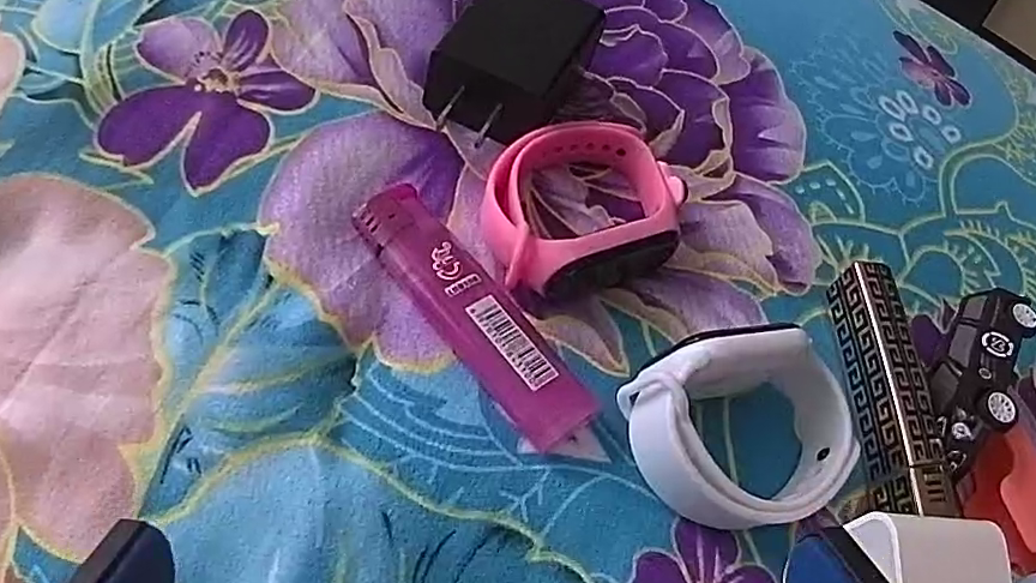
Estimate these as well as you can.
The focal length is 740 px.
Dragging the white watch at (736, 361) to the right in the image: toward the centre or away from the centre?
away from the centre
Which has less clearance from the photo's bottom edge, the purple lighter or the white watch at (736, 361)?
the white watch
Sweeping your eyes left to right across the picture, which one do you see second, the purple lighter or the white watch at (736, 361)?
the white watch
